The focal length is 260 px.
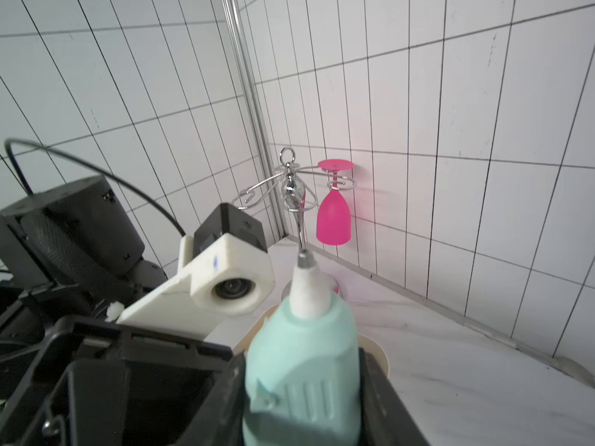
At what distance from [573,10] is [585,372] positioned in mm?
469

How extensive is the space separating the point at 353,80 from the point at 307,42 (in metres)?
0.136

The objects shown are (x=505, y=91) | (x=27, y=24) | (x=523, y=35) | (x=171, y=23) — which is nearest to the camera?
(x=523, y=35)

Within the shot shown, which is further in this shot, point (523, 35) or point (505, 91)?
point (505, 91)

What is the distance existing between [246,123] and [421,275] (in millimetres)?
616

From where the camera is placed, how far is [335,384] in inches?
3.01

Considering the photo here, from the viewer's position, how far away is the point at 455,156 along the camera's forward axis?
410 mm

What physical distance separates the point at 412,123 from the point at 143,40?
59.2 cm

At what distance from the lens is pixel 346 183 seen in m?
0.617

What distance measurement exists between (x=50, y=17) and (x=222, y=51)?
0.336m

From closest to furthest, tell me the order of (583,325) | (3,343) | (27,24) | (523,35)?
(3,343) → (523,35) → (583,325) → (27,24)

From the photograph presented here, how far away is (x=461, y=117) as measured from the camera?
380 millimetres

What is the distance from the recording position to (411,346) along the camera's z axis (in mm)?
478

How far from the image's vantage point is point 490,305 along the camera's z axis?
1.537ft

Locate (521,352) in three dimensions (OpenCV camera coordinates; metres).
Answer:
(0.385, 0.208, 0.428)

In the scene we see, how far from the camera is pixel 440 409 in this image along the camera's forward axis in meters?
0.385

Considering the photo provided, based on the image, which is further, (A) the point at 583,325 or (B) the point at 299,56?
(B) the point at 299,56

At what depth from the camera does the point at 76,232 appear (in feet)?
0.497

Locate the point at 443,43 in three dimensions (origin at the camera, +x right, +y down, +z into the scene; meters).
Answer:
(0.210, -0.240, 0.361)

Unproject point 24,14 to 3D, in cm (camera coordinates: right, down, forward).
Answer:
(-46.8, -33.4, 44.8)

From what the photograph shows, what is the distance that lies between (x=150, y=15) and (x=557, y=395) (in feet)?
3.231

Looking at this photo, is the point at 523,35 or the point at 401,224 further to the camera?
the point at 401,224

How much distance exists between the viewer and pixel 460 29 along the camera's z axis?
33.8 centimetres
